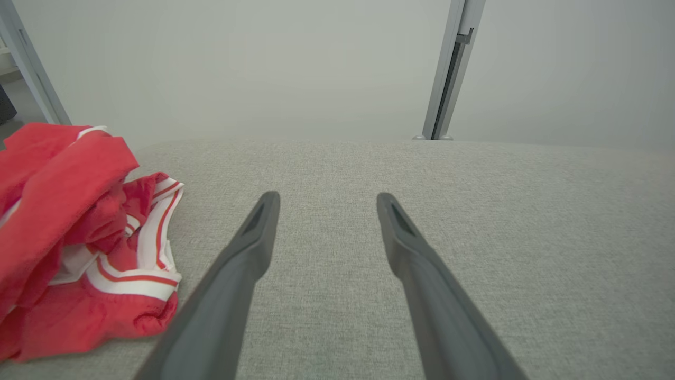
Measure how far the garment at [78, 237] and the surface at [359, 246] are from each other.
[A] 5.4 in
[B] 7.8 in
B
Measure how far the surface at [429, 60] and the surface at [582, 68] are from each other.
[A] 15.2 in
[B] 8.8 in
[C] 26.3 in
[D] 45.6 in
A
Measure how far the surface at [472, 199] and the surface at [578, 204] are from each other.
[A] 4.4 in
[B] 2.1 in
A
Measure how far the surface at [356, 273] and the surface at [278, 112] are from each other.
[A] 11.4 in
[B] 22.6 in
B
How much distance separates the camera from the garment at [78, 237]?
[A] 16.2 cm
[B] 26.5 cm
A
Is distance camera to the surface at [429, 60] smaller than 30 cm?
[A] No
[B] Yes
A
